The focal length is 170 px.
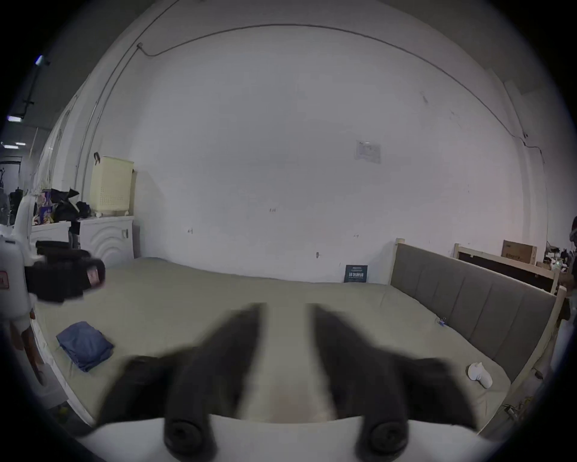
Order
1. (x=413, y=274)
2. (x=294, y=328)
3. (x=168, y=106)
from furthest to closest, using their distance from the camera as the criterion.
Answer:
(x=168, y=106), (x=413, y=274), (x=294, y=328)

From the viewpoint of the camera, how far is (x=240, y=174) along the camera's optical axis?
1.148m

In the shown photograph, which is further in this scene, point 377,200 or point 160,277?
point 377,200

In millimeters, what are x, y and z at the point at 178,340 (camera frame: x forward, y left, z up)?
(416, 369, -366)

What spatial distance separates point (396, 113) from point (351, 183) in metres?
0.853

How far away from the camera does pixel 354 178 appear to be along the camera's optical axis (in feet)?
3.718

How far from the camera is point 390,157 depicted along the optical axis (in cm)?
110.8

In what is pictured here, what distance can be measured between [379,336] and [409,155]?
1356mm

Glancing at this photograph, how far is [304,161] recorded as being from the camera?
1.131 meters

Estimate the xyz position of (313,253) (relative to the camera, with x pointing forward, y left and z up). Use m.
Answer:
(1.185, -0.175, -0.152)

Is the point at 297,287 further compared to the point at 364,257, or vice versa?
the point at 364,257

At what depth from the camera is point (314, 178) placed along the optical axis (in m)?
1.140

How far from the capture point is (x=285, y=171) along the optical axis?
1.141m

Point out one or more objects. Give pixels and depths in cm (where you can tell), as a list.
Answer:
- sheet [248, 297]: 83.8 cm
- folded shirt [83, 345]

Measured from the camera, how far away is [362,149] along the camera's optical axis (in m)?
1.110

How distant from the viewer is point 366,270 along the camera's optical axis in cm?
118.7

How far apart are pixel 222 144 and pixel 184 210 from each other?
590 mm

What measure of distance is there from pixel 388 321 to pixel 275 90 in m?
1.699
